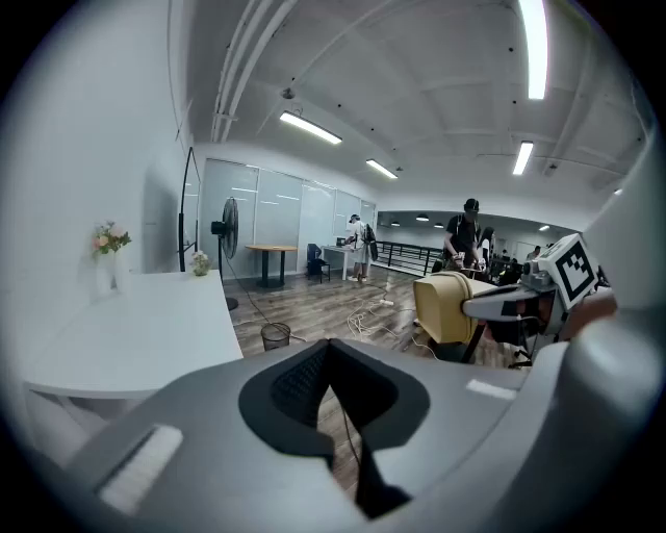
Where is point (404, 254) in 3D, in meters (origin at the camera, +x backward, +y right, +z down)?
(-5.349, 2.702, -0.408)

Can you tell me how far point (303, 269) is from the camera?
13.779 ft

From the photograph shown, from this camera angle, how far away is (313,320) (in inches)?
74.29

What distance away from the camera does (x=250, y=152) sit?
8.769 feet

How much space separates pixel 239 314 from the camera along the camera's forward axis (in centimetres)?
175.1

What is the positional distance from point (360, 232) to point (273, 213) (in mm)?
2047

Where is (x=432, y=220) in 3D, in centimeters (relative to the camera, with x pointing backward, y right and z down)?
(-533.0, 398.8, -177.3)

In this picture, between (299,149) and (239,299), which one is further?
(299,149)

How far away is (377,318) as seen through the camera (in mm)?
2074

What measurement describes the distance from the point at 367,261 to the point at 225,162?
12.362 ft

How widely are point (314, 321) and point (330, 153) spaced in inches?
174.67

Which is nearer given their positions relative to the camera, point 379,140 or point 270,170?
point 270,170

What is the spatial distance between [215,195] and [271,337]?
111.30 inches

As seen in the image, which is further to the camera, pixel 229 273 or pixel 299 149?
pixel 299 149

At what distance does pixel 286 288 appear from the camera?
113.42 inches

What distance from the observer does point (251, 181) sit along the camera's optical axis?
112.76 inches

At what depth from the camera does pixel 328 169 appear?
13.224 feet
